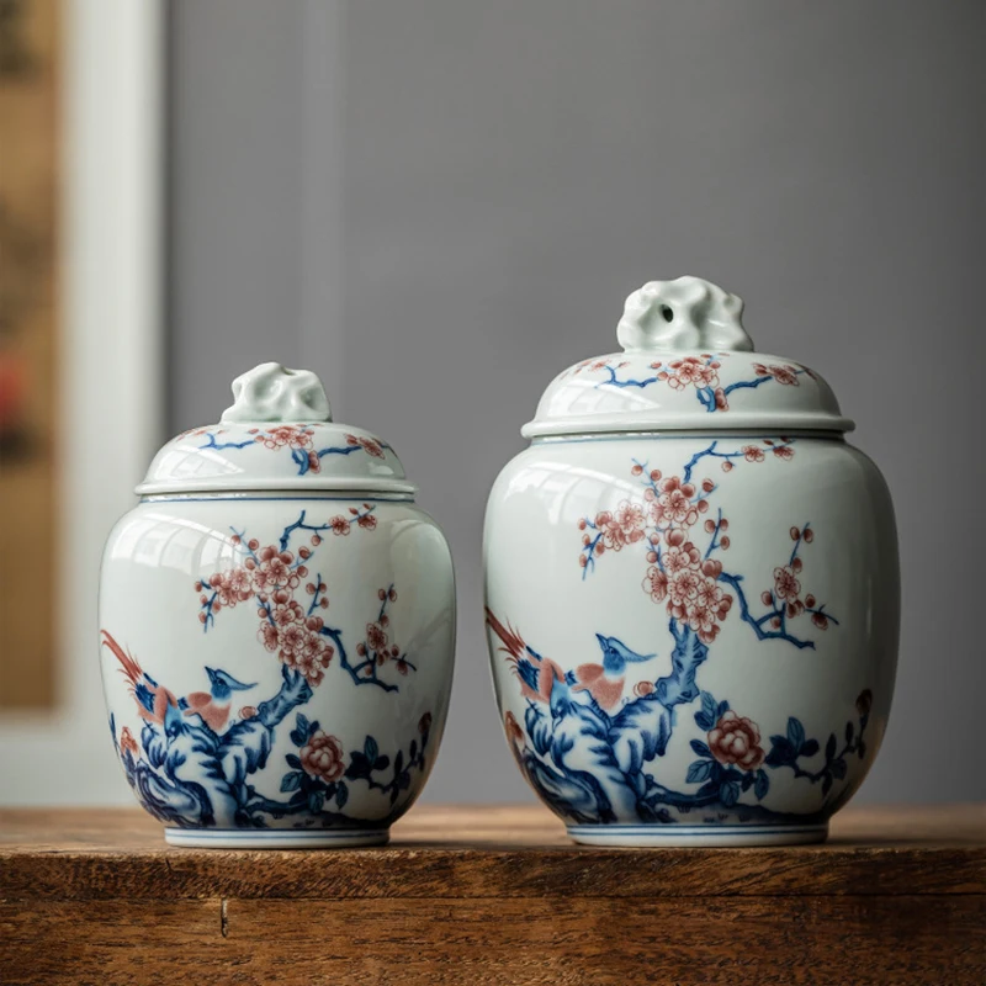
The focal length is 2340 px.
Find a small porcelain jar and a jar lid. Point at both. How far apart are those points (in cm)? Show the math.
Small porcelain jar: at (692, 588), depth ≈ 92.7 cm
Jar lid: at (687, 374), depth ≈ 95.2 cm
Offset across the image ≈ 8.6 cm
Depth offset = 95.2 - 92.7 = 2.5 cm
Straight-line distance = √(offset across the image² + depth offset²) = √(8.6² + 2.5²) = 9.0 cm
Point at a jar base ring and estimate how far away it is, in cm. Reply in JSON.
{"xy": [696, 836], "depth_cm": 94.5}
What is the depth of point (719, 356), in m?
0.961
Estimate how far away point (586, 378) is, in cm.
96.8
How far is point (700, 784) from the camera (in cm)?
93.5
